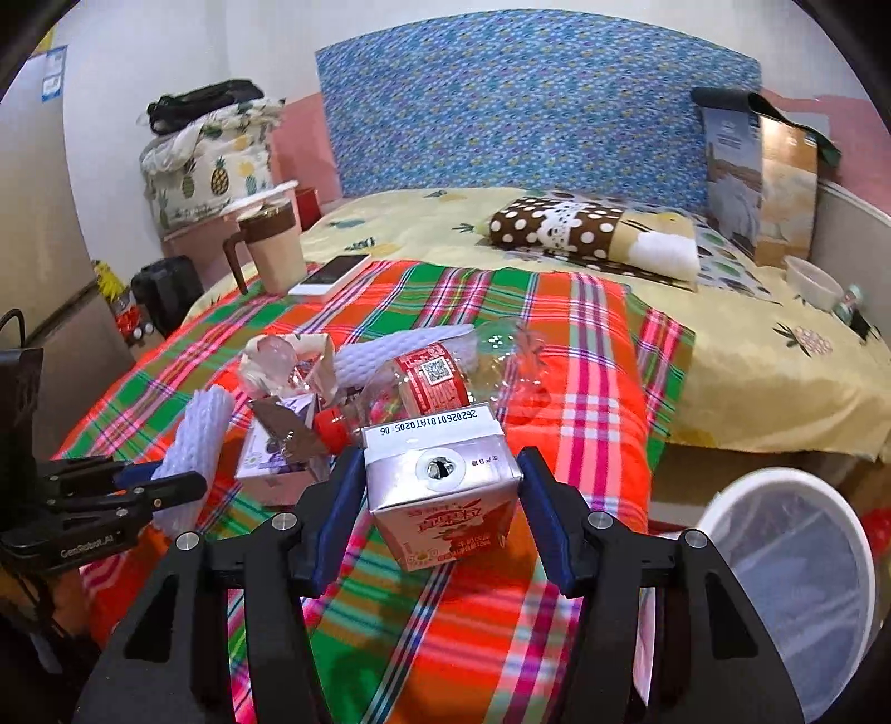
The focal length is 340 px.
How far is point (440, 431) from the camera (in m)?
0.12
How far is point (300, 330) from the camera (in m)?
0.37
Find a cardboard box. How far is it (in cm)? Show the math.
Position in the image: (444, 476)
Edges: (368, 503), (519, 471)
Size in the image = sqrt((519 - 368)**2 + (503 - 471)**2) = 154 px
Actual size ~ 4.8 cm
Distance from the camera = focal length * actual size / size in the image = 340 * 4.8 / 154 = 10.6 cm
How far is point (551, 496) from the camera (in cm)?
8.7
